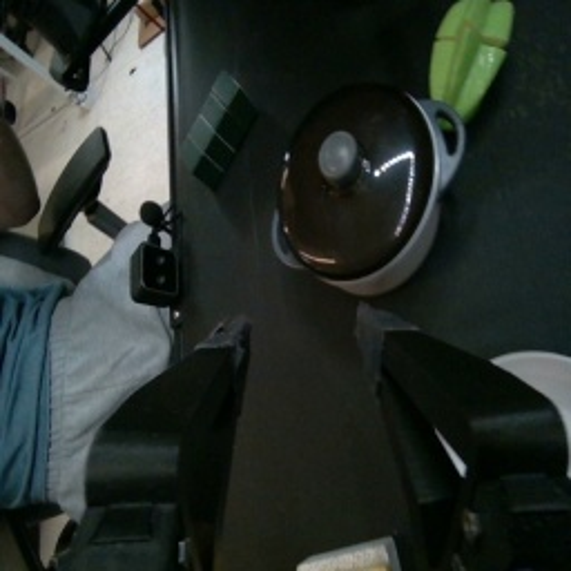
Which sits closer to the camera, the spot at (467, 250) or the spot at (94, 210), in this frame?
spot at (467, 250)
Camera-to-spot at (255, 514) range, in mm? A rough figure will do. Number only.
313
Could you estimate how far the spot at (226, 150) is from the camera, in mm? A rough figure will do. Number only.
411
What distance is the spot at (268, 525) from the camera at, in mm? A rough figure will do. Number only.
304
